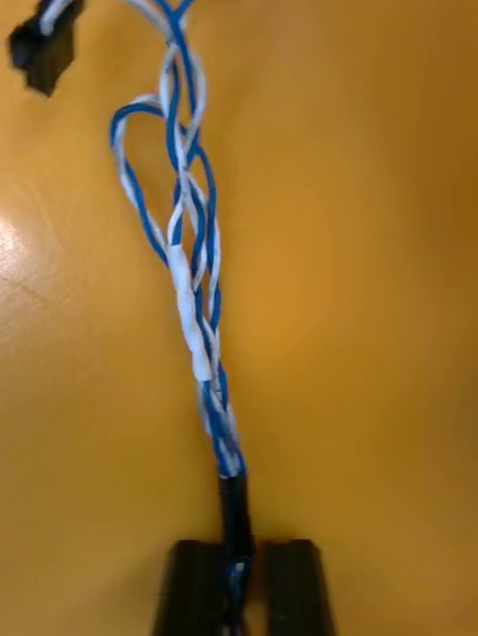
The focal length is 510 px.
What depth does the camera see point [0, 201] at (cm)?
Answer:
About 8.2 centimetres
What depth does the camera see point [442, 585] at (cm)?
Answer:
About 10.5 centimetres
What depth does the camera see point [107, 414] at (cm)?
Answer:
About 9.3 centimetres
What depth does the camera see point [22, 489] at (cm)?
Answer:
About 9.7 centimetres
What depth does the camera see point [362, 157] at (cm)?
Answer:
About 8.1 centimetres
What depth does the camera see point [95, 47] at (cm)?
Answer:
About 7.5 centimetres
